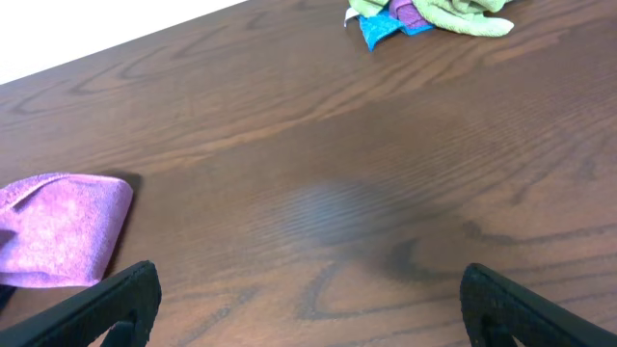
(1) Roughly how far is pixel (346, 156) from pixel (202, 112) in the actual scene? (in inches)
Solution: 8.8in
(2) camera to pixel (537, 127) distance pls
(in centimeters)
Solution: 33.6cm
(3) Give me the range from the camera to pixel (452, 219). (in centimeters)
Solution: 30.1cm
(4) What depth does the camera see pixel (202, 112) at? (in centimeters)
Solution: 45.0cm
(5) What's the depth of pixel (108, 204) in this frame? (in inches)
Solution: 14.1in
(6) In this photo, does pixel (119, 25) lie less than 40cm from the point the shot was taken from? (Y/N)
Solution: N
